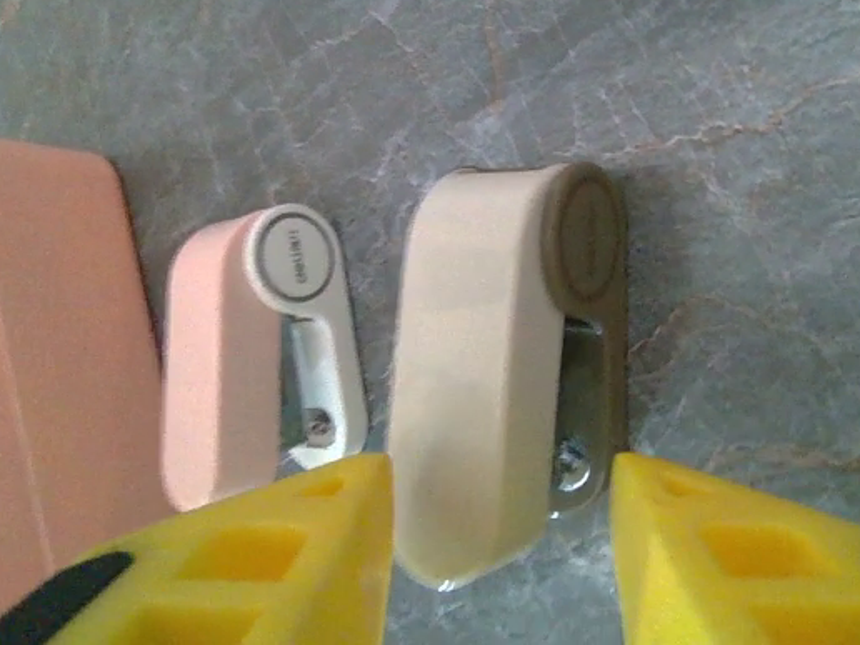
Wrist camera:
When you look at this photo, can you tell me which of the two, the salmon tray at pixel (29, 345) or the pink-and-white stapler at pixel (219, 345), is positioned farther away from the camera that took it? the salmon tray
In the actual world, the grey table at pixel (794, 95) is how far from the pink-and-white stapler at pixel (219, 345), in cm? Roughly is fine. roughly 12 cm
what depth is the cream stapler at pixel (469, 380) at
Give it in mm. roughly 95 mm
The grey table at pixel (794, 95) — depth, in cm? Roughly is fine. roughly 10 cm
